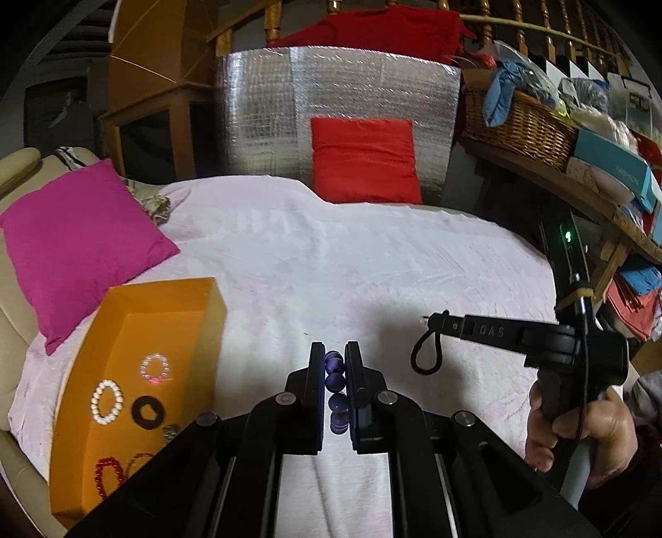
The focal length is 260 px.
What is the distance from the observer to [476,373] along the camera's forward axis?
26.8 cm

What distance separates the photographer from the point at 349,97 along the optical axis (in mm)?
799

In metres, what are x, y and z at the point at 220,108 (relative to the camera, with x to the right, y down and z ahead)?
(-0.452, -0.723, 0.789)

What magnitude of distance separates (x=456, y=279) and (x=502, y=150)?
60.7 cm

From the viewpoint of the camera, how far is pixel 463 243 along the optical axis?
0.540 meters

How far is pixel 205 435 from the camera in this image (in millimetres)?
58

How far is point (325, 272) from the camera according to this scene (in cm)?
42.8

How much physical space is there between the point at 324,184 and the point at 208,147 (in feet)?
1.764

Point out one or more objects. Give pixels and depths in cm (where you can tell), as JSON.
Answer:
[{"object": "orange box", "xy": [137, 397], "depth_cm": 21.9}, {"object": "purple bead bracelet", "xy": [334, 383]}, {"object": "red bead bracelet", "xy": [109, 476]}, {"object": "pale bedspread", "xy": [331, 257], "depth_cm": 46.8}]

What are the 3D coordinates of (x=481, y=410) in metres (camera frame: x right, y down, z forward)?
(0.173, 0.144, 0.228)

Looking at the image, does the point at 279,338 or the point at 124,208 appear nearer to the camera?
the point at 279,338

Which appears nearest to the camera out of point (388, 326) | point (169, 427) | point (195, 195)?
point (169, 427)

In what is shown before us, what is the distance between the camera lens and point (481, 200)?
1.063 m

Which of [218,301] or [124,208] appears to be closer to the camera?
[218,301]

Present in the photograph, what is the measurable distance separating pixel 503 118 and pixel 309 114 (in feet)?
2.343

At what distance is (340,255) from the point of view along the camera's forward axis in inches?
18.69

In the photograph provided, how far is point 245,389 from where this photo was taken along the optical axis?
25.4 centimetres

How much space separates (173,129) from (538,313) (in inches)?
45.93
